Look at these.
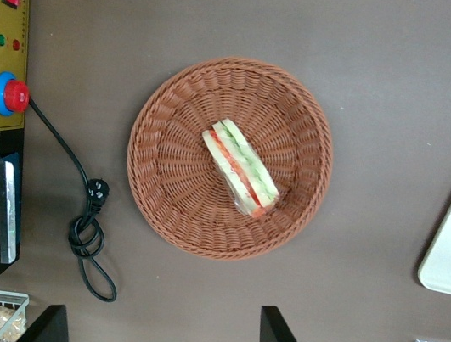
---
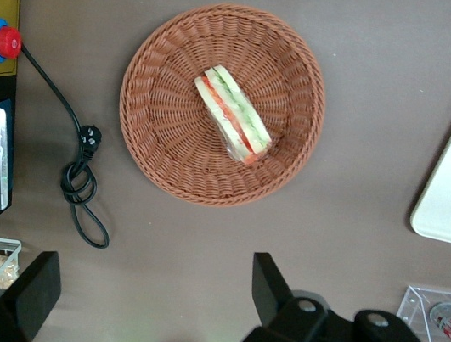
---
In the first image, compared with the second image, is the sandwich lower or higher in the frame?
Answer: Lower.
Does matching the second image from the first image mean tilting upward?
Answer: No.
